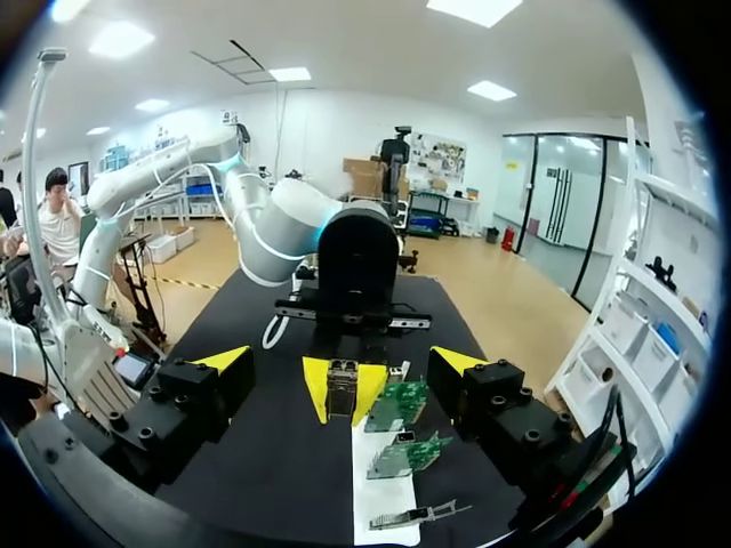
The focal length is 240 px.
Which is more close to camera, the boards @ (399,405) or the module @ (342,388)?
the module
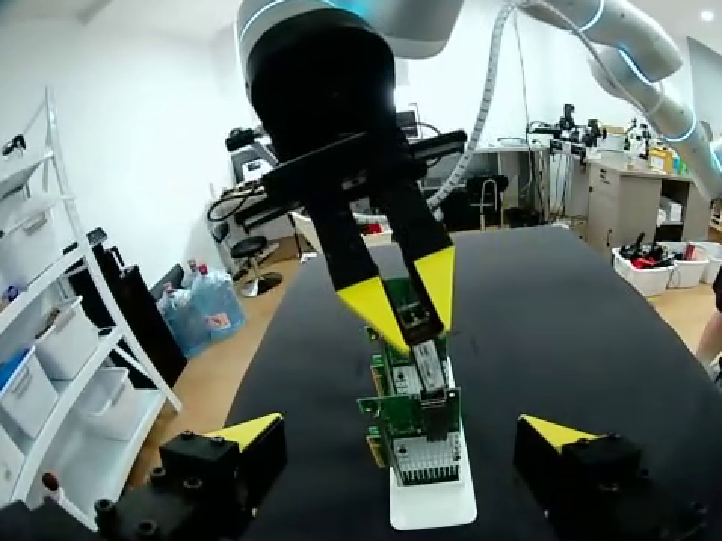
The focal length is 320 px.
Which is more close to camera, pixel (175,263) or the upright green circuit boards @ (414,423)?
the upright green circuit boards @ (414,423)
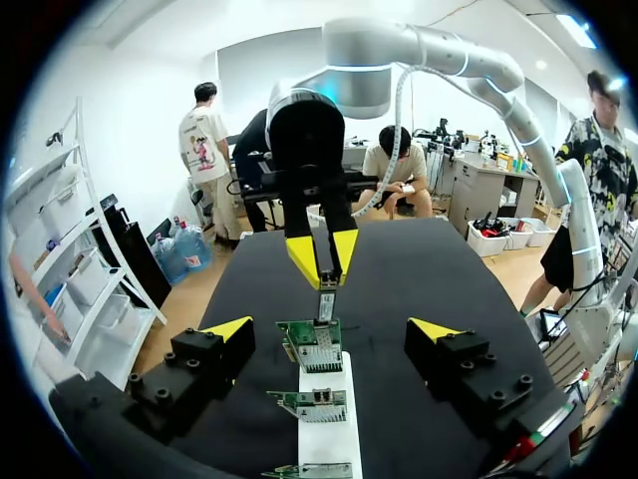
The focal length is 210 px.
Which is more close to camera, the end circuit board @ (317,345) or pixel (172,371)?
pixel (172,371)
